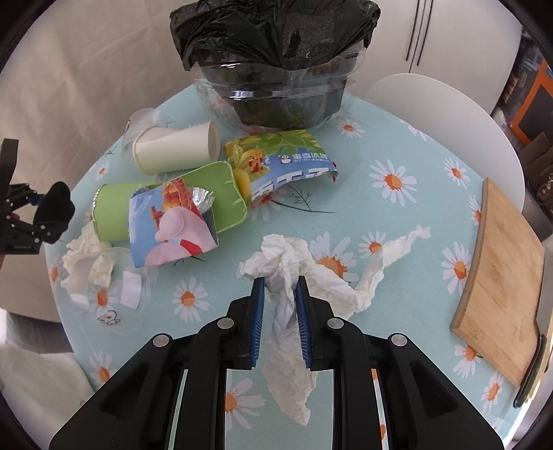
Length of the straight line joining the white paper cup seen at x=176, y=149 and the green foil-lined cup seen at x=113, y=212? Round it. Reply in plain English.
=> Just about 0.10 m.
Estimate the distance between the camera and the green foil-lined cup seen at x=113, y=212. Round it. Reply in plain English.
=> The depth is 0.18 m.
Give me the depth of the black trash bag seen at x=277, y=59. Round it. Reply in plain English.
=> I'd estimate 0.14 m.
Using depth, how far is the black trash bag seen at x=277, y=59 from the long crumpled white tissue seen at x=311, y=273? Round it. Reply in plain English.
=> That's roughly 0.17 m.
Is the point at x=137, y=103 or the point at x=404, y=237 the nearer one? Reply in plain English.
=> The point at x=404, y=237 is nearer.
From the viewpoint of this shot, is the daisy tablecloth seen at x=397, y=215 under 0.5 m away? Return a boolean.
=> true
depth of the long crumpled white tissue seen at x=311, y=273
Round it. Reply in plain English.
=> That's 0.13 m.
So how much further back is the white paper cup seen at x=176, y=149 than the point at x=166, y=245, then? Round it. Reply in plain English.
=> Something like 0.04 m.
